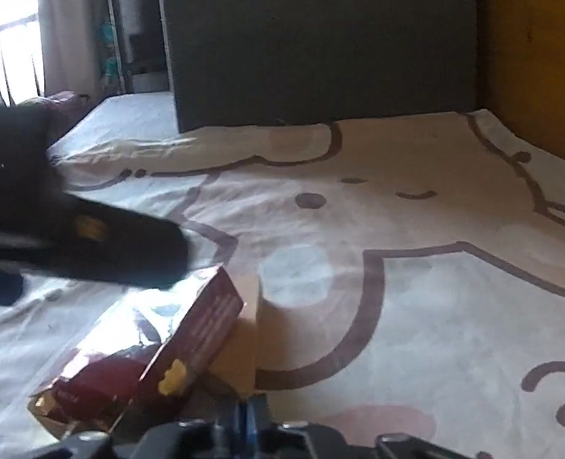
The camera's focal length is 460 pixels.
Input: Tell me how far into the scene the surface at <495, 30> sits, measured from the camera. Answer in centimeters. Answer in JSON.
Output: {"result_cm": 45.5}
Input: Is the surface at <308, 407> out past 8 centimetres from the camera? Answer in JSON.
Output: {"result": true}
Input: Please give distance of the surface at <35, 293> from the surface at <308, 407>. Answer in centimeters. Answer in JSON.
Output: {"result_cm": 18.6}
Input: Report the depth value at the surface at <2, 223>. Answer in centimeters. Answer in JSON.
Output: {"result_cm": 6.9}
